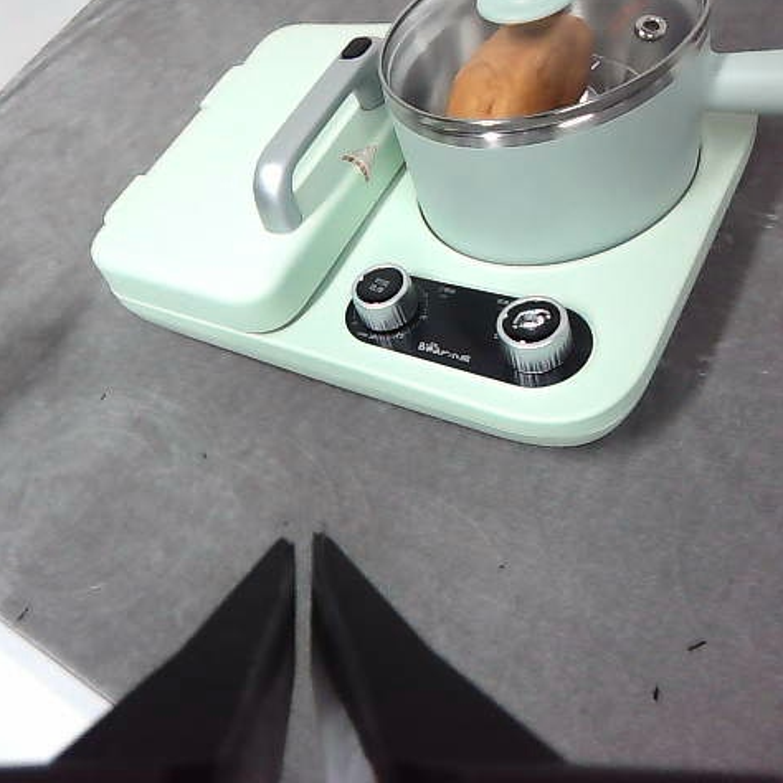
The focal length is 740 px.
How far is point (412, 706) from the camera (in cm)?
7.4
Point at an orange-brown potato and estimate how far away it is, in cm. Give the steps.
Location: (517, 75)
Edge pixels: (454, 86), (592, 53)
Span in pixels = √((592 - 454)² + (86 - 53)²) = 142 px
Physical span ≈ 6.7 cm
Distance = focal length × physical span / span in pixels = 740 × 6.7 / 142 = 34.9 cm
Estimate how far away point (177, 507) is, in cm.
45.4
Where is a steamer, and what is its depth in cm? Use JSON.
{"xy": [550, 180], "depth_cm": 34.6}
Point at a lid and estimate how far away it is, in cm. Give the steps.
Location: (547, 58)
Edge pixels: (380, 68), (671, 68)
Span in pixels = 671 - 380 = 291 px
Physical span ≈ 13.9 cm
Distance = focal length × physical span / span in pixels = 740 × 13.9 / 291 = 35.3 cm
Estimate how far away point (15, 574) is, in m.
0.469
